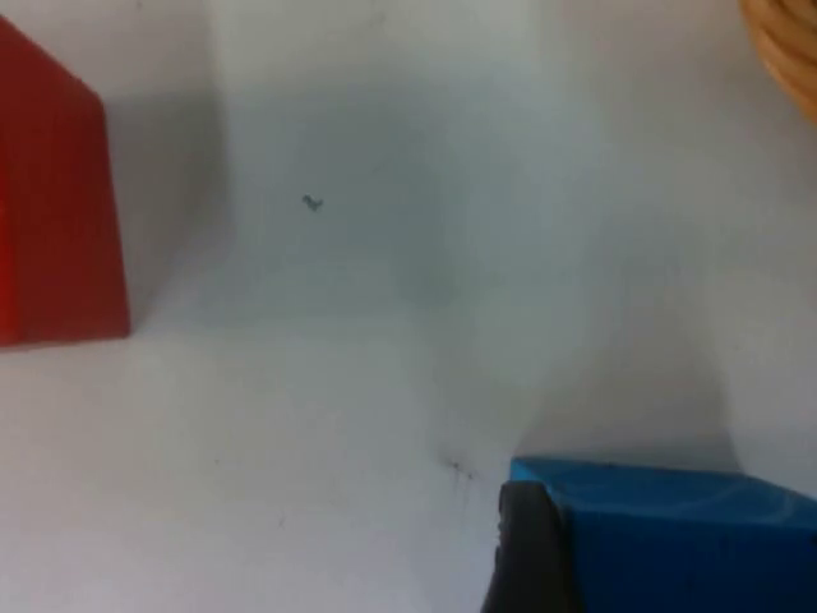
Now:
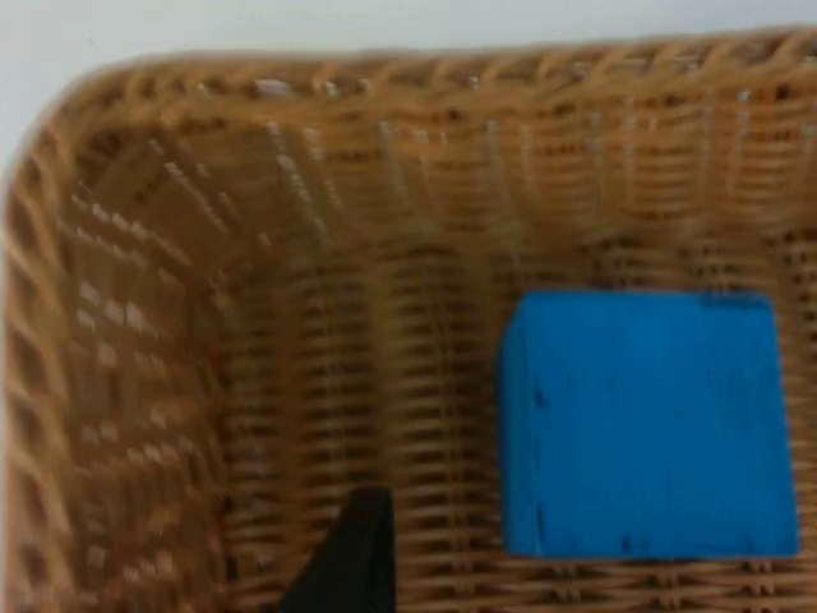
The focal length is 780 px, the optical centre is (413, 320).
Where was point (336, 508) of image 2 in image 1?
on the gripper
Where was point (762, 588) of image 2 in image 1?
out of view
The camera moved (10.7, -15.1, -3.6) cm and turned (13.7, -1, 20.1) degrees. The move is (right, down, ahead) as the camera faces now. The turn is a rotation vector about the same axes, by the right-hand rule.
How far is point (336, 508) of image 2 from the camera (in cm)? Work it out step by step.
In image 1: it moves with the camera, so can't triangulate
Estimated depth ≈ 10.8 cm
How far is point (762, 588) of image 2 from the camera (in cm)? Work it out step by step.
In image 1: out of view, so can't triangulate
Estimated depth ≈ 19.2 cm
